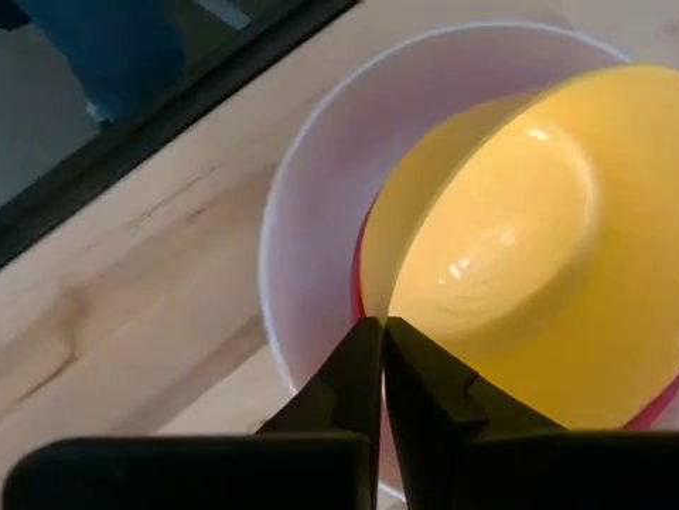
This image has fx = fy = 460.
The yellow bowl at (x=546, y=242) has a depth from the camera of 15.3 centimeters.
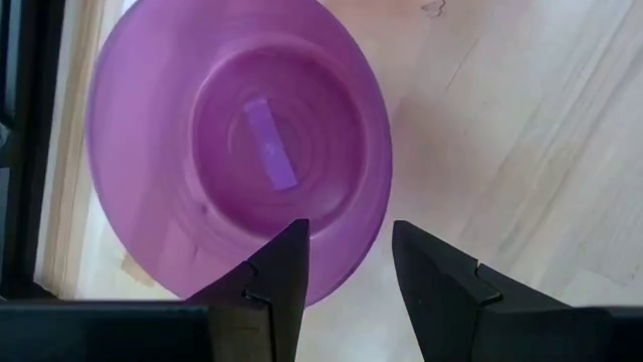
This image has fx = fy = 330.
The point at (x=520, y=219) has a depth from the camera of 13.0 centimeters.
